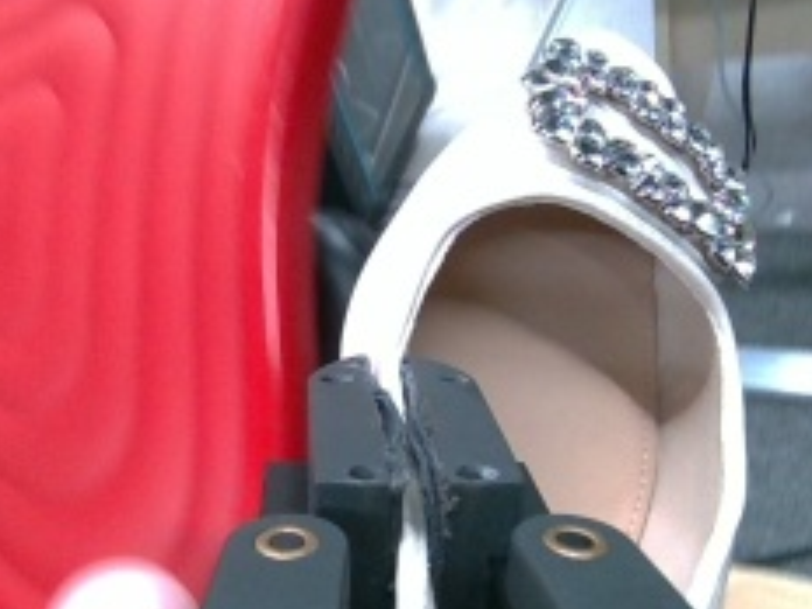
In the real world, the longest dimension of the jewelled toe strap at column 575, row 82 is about 5.4 centimetres.
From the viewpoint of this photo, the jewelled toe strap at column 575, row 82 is 13.9 centimetres away.
